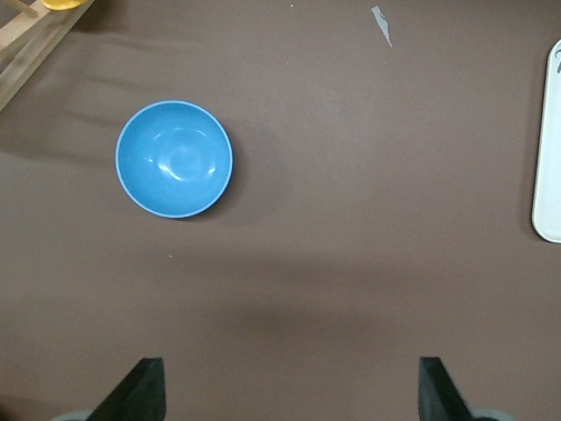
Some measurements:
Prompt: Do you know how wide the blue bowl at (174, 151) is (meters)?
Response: The span of the blue bowl at (174, 151) from edge to edge is 0.133m.

